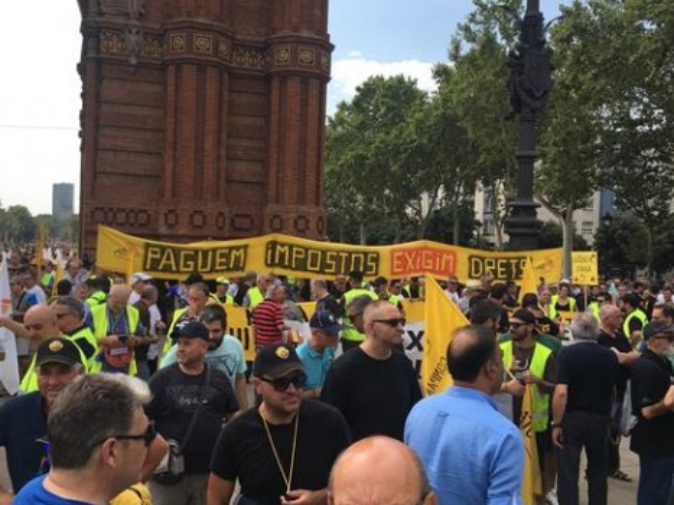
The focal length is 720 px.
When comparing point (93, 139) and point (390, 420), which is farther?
point (93, 139)

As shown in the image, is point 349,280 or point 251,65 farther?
point 251,65

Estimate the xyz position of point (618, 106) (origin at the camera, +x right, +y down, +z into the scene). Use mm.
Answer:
(12647, -6586, 32770)

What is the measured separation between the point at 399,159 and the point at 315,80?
33.5m

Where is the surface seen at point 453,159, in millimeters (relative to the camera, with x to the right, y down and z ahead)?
(8172, -6513, 50734)

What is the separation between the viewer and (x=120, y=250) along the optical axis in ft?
36.5

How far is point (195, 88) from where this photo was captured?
59.2 ft

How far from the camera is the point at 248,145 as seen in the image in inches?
757

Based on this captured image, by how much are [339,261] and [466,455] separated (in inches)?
326

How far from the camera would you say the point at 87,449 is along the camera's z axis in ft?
7.57

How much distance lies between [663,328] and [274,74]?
1427 centimetres

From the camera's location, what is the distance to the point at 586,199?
40.5 m

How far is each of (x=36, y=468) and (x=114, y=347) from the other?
132 inches

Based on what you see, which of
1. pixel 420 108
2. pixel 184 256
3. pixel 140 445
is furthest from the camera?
pixel 420 108

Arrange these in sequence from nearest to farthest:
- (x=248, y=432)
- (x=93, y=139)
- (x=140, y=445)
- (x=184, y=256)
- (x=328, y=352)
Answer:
(x=140, y=445) → (x=248, y=432) → (x=328, y=352) → (x=184, y=256) → (x=93, y=139)

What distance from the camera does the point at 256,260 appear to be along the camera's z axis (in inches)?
442

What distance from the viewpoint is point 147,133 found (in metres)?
18.6

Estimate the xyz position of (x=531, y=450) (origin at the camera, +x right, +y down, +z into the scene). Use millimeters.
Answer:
(1610, 1642, 6011)

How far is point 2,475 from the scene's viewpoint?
710 centimetres

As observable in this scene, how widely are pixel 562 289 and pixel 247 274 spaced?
5.99 metres

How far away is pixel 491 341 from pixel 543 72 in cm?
797

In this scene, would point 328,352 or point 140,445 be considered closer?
point 140,445

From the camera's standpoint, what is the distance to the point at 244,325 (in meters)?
10.6
